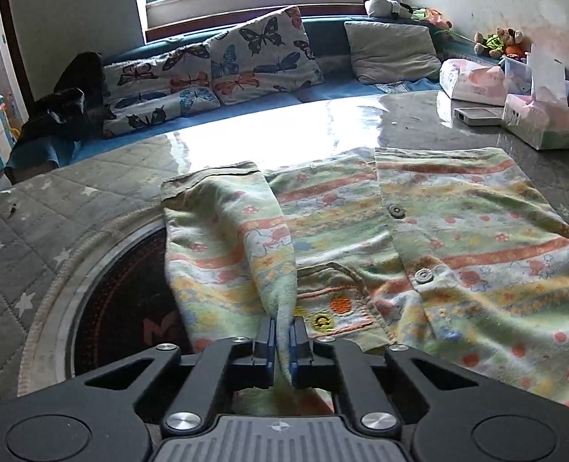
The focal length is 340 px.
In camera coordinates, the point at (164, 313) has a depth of 8.4 in.
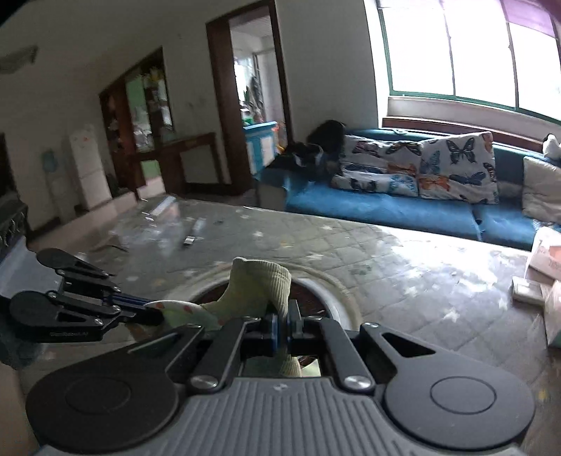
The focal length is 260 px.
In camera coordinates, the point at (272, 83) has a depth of 146.9 in.
